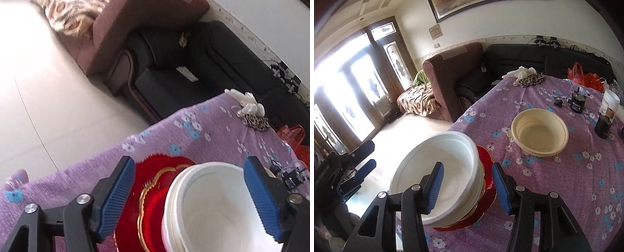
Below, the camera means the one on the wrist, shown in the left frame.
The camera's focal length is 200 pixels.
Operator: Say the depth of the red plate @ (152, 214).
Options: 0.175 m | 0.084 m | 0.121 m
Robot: 0.175 m
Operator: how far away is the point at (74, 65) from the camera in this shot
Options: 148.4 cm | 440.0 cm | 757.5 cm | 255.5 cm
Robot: 148.4 cm
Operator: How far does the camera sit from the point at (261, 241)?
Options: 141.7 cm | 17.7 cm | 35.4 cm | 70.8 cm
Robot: 17.7 cm
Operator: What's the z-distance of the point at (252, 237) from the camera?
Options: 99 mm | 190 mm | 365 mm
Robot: 190 mm
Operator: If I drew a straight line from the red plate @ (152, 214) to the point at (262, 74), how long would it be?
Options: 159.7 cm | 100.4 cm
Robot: 159.7 cm
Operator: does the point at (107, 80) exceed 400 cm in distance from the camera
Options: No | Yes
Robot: No
